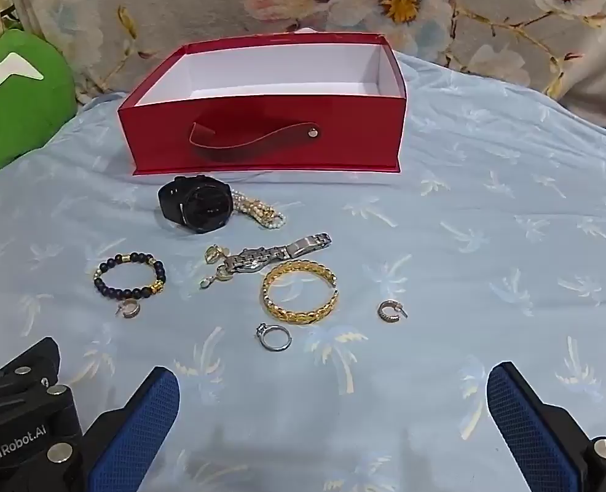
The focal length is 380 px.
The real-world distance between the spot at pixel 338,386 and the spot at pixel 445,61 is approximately 0.62 metres.
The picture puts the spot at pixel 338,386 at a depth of 0.22 metres.
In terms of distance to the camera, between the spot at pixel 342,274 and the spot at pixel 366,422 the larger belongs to the spot at pixel 342,274.
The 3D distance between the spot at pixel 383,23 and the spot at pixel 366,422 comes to 0.60 metres.
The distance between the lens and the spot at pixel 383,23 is 0.56 metres.
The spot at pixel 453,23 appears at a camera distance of 0.54 metres.
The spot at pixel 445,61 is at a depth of 0.61 metres.
